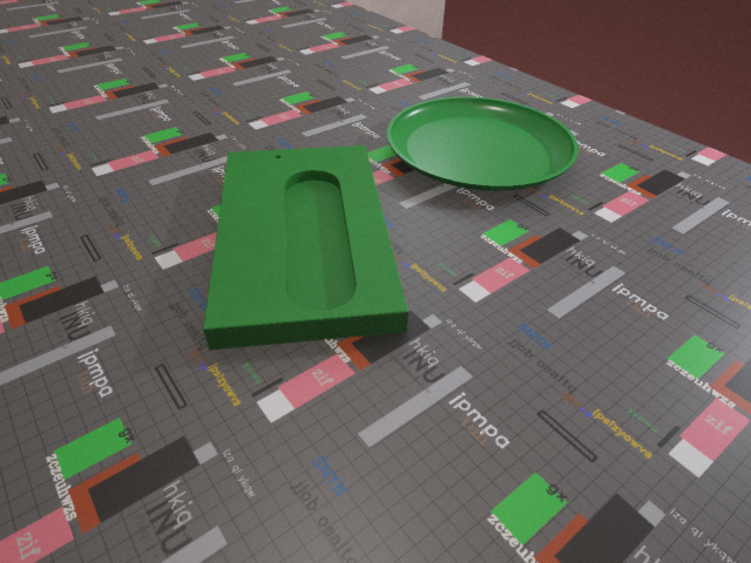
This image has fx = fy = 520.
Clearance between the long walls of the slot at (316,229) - 44 millimetres
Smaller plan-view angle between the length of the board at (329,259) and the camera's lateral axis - 82 deg
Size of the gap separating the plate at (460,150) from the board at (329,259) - 22 millimetres
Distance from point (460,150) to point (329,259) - 202 millimetres
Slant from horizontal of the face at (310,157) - 0 deg
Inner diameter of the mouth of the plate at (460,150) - 167 millimetres
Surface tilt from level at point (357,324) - 90 deg
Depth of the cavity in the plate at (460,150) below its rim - 13 millimetres
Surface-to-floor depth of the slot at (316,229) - 9 millimetres
